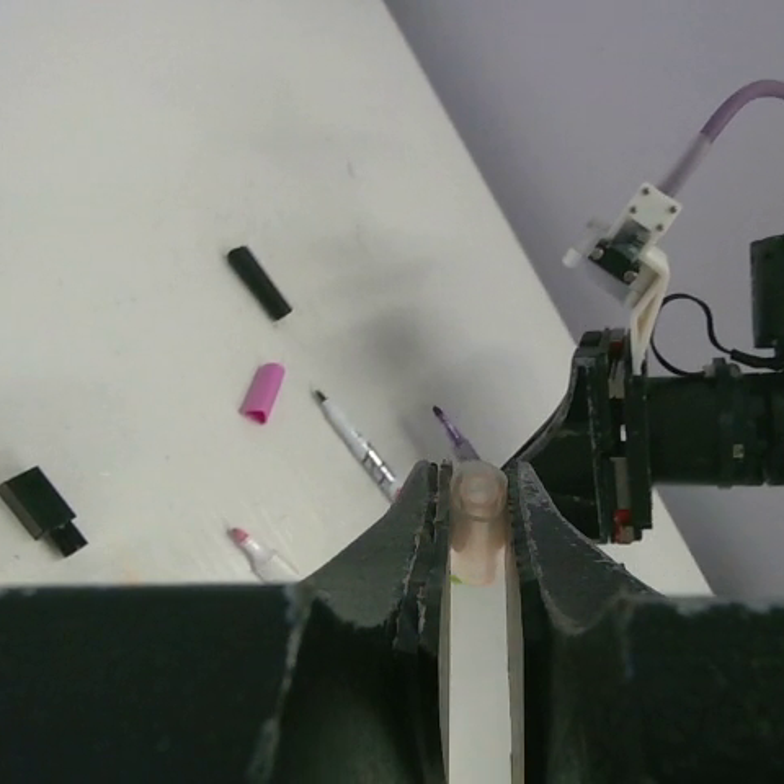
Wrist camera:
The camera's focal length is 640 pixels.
| object length the small black block at (40, 507) (metres) | 0.03 |
| camera range to the small black block at (40, 507) (metres) | 0.22 |
